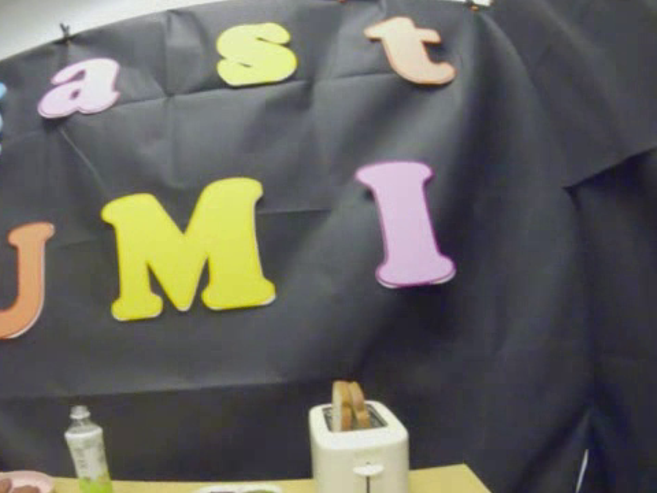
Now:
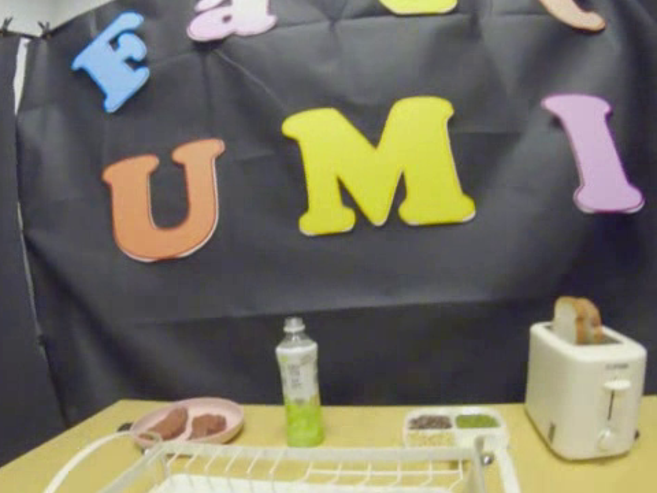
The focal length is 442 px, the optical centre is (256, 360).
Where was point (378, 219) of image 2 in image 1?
[183, 305]
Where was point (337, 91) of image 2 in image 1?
[156, 174]
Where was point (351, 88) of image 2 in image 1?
[169, 171]
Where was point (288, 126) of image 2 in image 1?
[107, 212]
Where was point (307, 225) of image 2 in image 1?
[118, 311]
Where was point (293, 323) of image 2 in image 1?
[79, 411]
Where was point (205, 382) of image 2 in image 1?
[32, 456]
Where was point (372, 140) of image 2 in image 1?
[182, 225]
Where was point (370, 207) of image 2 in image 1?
[175, 293]
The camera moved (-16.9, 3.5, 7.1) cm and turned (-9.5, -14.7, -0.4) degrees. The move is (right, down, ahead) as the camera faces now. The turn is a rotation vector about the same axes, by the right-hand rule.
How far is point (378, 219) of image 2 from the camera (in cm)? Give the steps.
Match in image 1: (183, 305)
Lens distortion: too large to triangulate
Estimated depth ≈ 80.2 cm
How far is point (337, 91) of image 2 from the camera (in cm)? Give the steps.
Match in image 1: (156, 174)
Lens distortion: too large to triangulate
Estimated depth ≈ 74.7 cm
